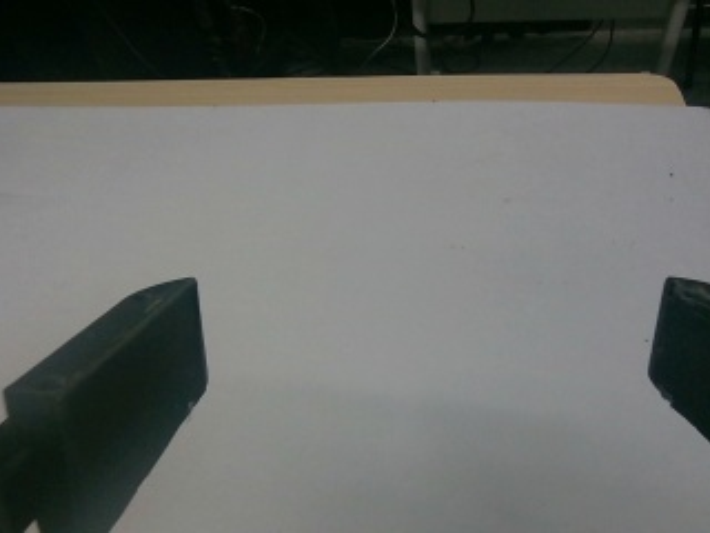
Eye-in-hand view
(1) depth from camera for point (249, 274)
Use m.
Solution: 0.281 m
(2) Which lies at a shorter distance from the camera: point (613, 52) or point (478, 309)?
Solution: point (478, 309)
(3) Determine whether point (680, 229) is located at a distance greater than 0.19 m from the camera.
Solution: yes
